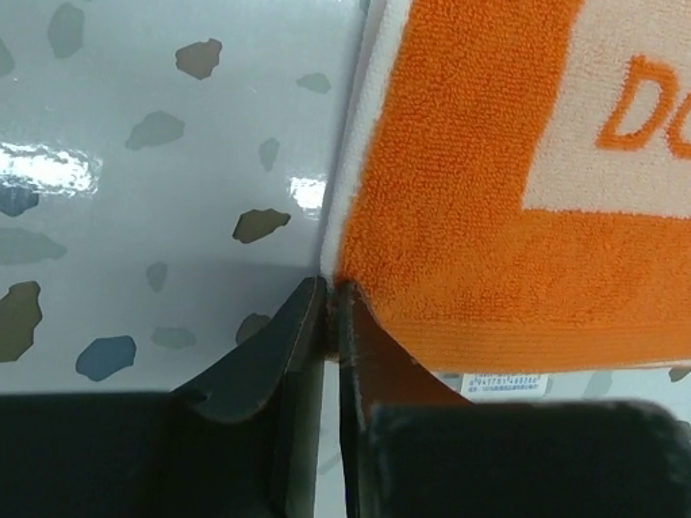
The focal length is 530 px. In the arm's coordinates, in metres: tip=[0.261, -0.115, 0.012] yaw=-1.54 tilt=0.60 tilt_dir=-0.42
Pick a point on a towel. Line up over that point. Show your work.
Towel: pixel (557, 195)
Where the gripper would land: (328, 285)
Offset right in the picture ≈ 0.073 m
Offset up in the picture ≈ 0.022 m
Picture right, in the arm's axes = (cos(yaw), sin(yaw)) = (cos(-1.54), sin(-1.54)) = (0.031, -1.000)
Picture up, in the arm's axes = (-sin(yaw), cos(yaw)) = (1.000, 0.031)
Move = offset right × picture right + offset up × picture up = 0.073 × (0.031, -1.000) + 0.022 × (1.000, 0.031) = (0.024, -0.072) m
New position = tip + move = (0.261, -0.115) + (0.024, -0.072) = (0.285, -0.187) m
Distance to move = √(0.024² + (-0.072)²) = 0.076 m
Lined up already (within 0.02 m)? 0.076 ≥ 0.02, so no
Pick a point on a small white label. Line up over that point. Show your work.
Small white label: pixel (479, 387)
Where the gripper would land: (328, 285)
Offset right in the picture ≈ 0.053 m
Offset up in the picture ≈ -0.046 m
Picture right, in the arm's axes = (cos(yaw), sin(yaw)) = (cos(-1.54), sin(-1.54)) = (0.031, -1.000)
Picture up, in the arm's axes = (-sin(yaw), cos(yaw)) = (1.000, 0.031)
Move = offset right × picture right + offset up × picture up = 0.053 × (0.031, -1.000) + (-0.046) × (1.000, 0.031) = (-0.044, -0.054) m
New position = tip + move = (0.261, -0.115) + (-0.044, -0.054) = (0.217, -0.169) m
Distance to move = √((-0.044)² + (-0.054)²) = 0.070 m
Lined up already (within 0.02 m)? 0.070 ≥ 0.02, so no
